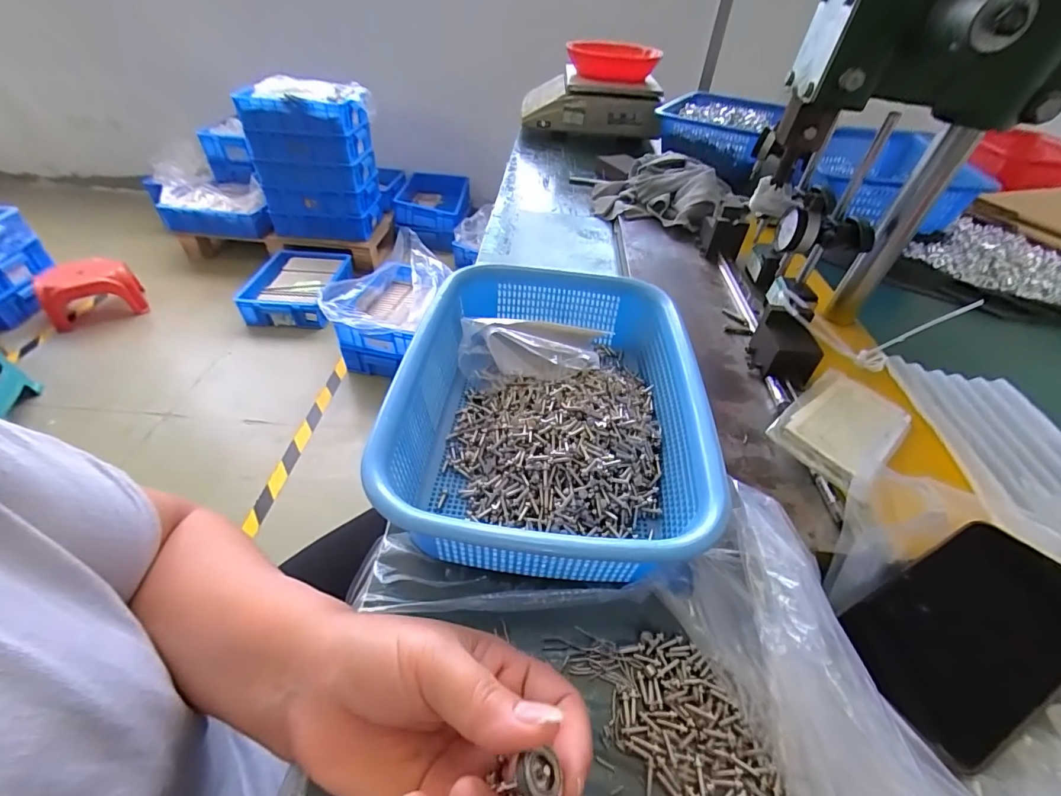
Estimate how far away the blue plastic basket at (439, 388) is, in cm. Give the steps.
Edge pixels: (360, 466), (725, 463)
Physical span ~ 28.1 cm
Span in the image = sqrt((725 - 360)**2 + (466 - 463)**2) = 365 px
Focal length ~ 460 px
Distance = focal length * physical span / span in the image = 460 * 28.1 / 365 = 35.4 cm
